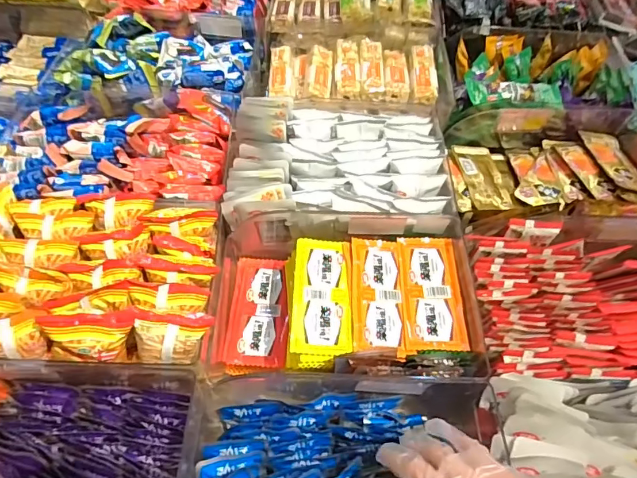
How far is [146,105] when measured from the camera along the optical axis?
26.79 inches

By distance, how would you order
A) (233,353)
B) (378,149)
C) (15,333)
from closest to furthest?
(15,333) < (233,353) < (378,149)

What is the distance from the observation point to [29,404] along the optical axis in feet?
1.52

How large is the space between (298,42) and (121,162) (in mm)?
397

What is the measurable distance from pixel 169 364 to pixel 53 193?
25.8 cm

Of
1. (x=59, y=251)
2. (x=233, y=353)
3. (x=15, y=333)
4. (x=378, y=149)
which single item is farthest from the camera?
(x=378, y=149)

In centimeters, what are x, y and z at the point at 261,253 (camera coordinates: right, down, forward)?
(-7.8, 1.9, 61.7)

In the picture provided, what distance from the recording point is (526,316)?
1.590 ft

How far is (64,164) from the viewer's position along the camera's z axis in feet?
1.89

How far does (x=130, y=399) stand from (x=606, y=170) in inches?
26.38

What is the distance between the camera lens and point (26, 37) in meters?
0.77

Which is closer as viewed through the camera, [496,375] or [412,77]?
[496,375]

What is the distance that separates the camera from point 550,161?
671 millimetres

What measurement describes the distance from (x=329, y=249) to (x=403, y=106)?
0.971ft

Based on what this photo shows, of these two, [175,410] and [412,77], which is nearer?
[175,410]

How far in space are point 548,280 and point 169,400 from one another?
17.05 inches

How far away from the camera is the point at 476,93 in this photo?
0.69 meters

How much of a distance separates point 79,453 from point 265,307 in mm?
244

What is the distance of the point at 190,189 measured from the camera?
0.54 metres

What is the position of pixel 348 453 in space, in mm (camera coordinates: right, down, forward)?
(31, 218, 458)

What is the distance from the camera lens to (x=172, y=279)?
0.47 m

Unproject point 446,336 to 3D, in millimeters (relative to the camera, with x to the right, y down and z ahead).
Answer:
(140, 106, 488)

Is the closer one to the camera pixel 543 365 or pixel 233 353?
pixel 543 365
